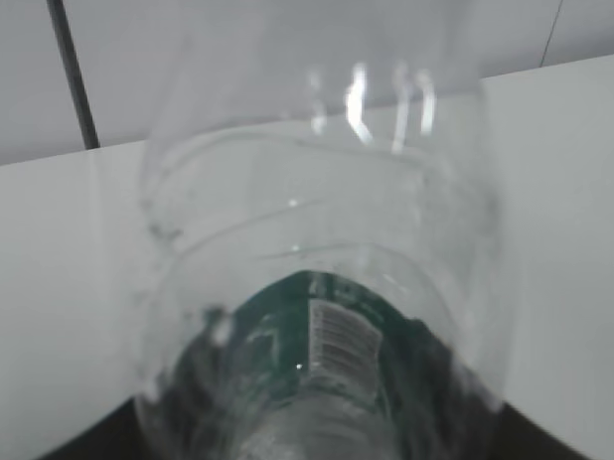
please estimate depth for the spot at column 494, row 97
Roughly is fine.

38 centimetres.

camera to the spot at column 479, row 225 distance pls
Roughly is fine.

26 centimetres.

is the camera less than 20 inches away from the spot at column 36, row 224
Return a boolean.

True

